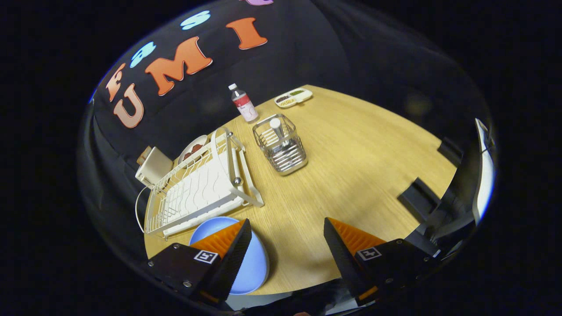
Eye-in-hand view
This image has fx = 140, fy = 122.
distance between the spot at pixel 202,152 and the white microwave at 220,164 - Not found.
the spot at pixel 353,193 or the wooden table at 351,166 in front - The spot at pixel 353,193.
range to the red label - 441 millimetres.
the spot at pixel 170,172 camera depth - 364 millimetres.
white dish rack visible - Yes.
